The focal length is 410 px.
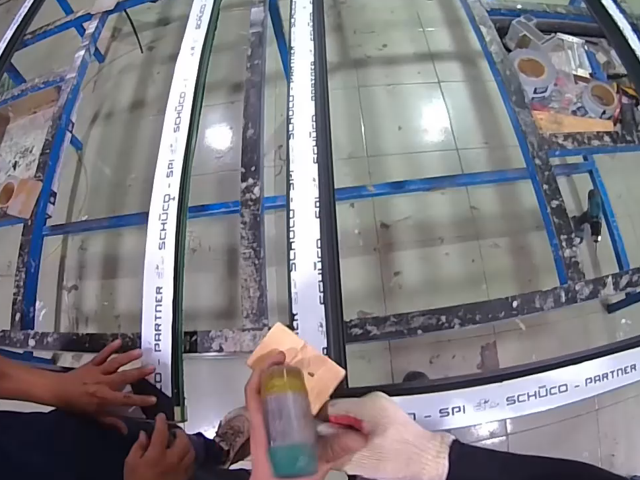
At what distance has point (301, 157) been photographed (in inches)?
29.45

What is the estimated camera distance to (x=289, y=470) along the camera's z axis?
10.61 inches

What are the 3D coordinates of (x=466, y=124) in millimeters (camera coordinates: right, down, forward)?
(672, -527, 1733)

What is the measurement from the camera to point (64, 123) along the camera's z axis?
38.01 inches

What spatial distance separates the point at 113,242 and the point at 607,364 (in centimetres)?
183.8

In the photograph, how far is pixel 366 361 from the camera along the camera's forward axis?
144.0 cm

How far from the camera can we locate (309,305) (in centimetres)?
65.5

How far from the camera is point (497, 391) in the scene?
572mm

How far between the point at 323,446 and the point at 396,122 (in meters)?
1.661

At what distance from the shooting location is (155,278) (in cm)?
70.1

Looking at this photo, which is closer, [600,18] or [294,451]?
[294,451]

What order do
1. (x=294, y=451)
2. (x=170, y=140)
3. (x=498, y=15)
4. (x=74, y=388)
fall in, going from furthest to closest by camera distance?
(x=498, y=15), (x=170, y=140), (x=74, y=388), (x=294, y=451)

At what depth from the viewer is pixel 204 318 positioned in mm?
1555

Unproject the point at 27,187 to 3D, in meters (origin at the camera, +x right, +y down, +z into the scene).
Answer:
(-0.765, -0.120, 0.851)

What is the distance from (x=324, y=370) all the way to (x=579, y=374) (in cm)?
49.4

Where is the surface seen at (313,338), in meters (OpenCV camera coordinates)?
(-0.011, 0.156, 0.628)

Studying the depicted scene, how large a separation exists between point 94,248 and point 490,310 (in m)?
1.686

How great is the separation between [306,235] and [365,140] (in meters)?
1.177

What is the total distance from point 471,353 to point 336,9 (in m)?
1.976

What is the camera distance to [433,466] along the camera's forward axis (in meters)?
0.345

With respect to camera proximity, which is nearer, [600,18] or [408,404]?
[408,404]

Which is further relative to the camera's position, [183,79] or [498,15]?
[498,15]

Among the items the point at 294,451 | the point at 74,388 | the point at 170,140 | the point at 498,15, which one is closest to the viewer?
the point at 294,451
